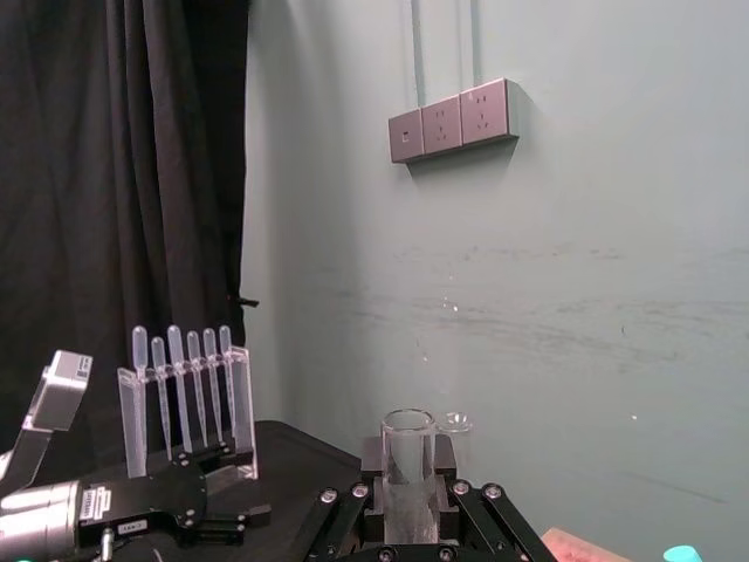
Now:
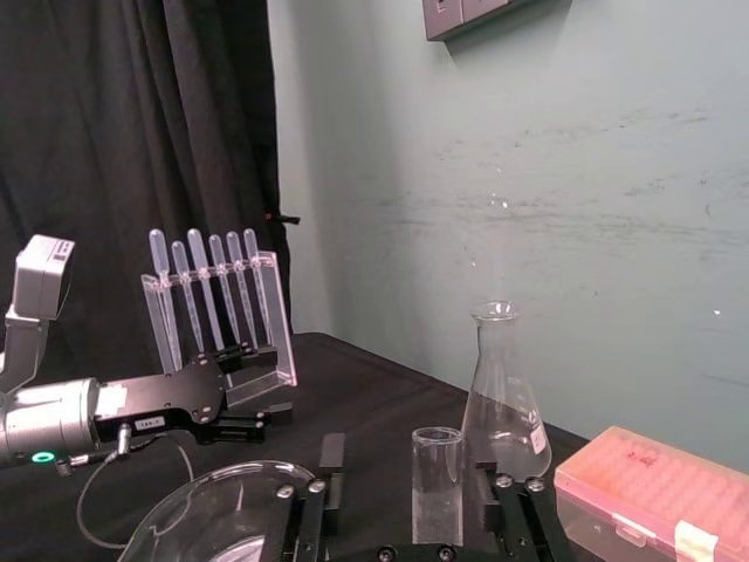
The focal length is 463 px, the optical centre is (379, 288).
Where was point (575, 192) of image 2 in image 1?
[516, 304]
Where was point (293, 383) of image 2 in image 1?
[254, 476]
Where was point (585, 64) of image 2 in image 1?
[524, 201]
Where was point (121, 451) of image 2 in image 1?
[104, 557]
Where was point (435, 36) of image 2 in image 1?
[399, 160]
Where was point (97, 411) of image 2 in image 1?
[82, 515]
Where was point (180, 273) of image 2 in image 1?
[157, 367]
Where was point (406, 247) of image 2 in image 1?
[362, 337]
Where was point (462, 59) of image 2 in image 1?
[422, 180]
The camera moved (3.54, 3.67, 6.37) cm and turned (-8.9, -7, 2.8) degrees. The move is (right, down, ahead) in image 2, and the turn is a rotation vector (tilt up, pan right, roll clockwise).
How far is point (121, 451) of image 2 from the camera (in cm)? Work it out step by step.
Same point in image 1: (104, 557)
Lens distortion: small
Corrected for the turn = (104, 557) rotated by (8.9, 7, -2.8) degrees = (202, 466)
Shift in x = 202 - 121 = 81 px
Pixels from centre = 202 - 379 = -177 px
Depth = (focal length · move right - pixels from centre · move ahead) / shift = (463 · 3.54 - (-177) · 6.37) / 81 = (1639.02 - (-1127.49)) / 81 = 2766.51 / 81 = 34.2 cm
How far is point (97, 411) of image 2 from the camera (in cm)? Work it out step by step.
Same point in image 1: (82, 515)
Lens distortion: small
Corrected for the turn = (82, 515) rotated by (8.9, 7, -2.8) degrees = (179, 431)
Shift in x = 179 - 97 = 82 px
Pixels from centre = 179 - 379 = -200 px
Depth = (focal length · move right - pixels from centre · move ahead) / shift = (463 · 3.54 - (-200) · 6.37) / 82 = (1639.02 - (-1274)) / 82 = 2913.02 / 82 = 35.5 cm
